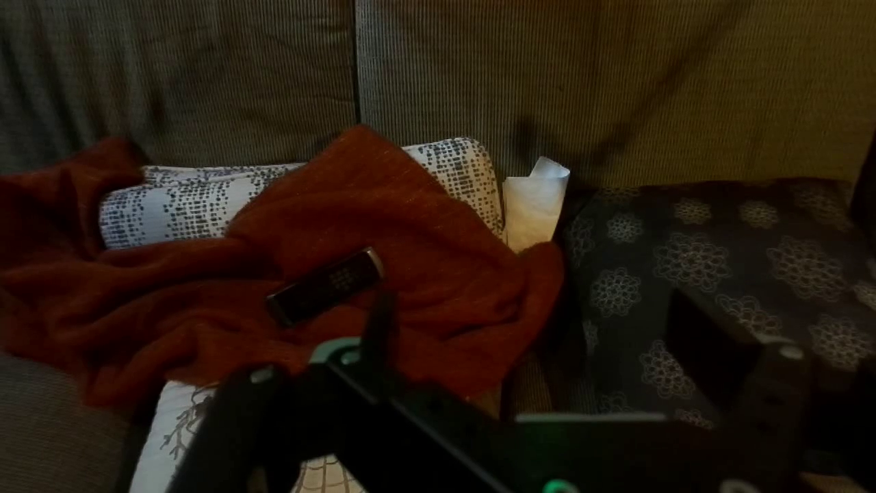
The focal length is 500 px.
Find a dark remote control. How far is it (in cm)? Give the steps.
Location: (330, 285)
Edge pixels: (273, 315), (379, 259)
Size in the image = sqrt((379 - 273)^2 + (315 - 259)^2) = 120 px
Real size: about 15.7 cm
Depth = focal length * real size / size in the image = 500 * 15.7 / 120 = 65.4 cm
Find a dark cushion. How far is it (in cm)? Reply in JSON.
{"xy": [755, 244], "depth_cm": 70.0}
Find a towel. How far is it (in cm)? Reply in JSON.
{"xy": [141, 315], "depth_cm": 64.6}
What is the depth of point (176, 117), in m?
0.787
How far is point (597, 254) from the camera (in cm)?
75.8
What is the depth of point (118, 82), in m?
0.762
